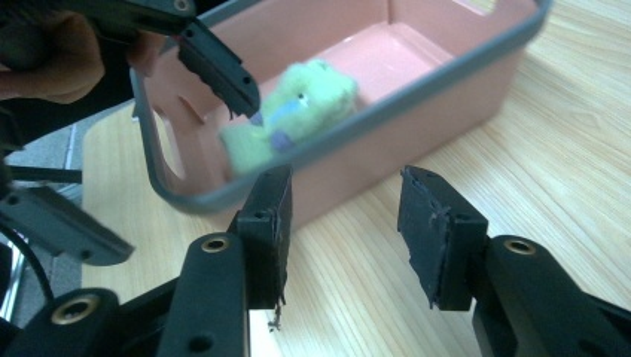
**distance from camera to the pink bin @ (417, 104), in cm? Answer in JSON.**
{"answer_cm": 18.6}

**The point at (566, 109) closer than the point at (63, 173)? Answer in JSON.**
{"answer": true}

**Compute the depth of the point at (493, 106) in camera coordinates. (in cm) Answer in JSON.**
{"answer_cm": 24.3}

